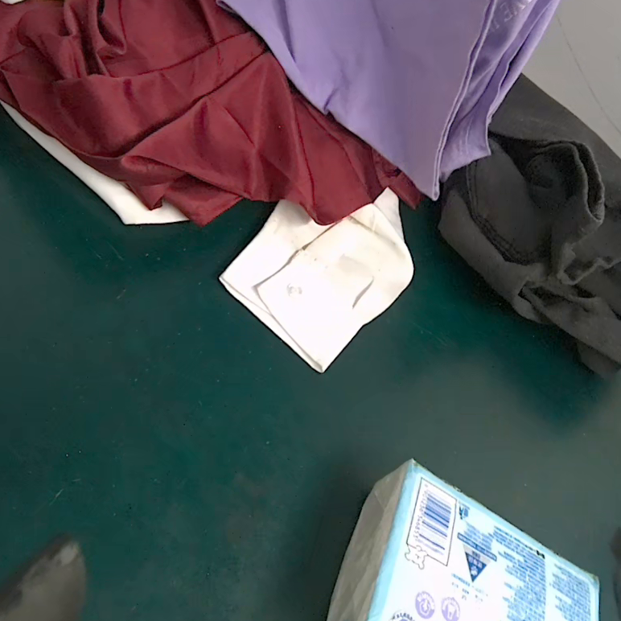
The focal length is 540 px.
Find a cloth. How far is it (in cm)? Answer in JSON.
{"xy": [316, 276], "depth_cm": 42.1}
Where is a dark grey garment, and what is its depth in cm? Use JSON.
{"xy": [557, 226], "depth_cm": 46.3}
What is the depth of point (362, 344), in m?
0.412
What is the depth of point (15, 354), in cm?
29.9
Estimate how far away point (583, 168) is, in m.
0.442
